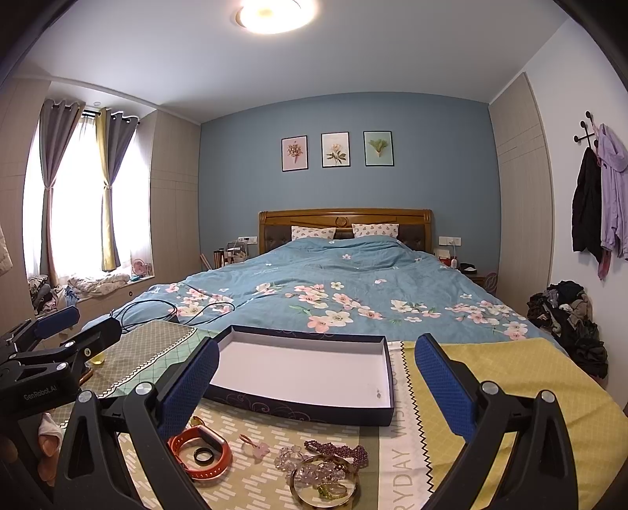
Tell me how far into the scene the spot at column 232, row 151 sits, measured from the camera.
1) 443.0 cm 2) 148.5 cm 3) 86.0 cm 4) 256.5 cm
4

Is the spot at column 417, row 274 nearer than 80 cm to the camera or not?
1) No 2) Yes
1

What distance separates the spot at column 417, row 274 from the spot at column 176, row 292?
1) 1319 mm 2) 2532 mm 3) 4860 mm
1

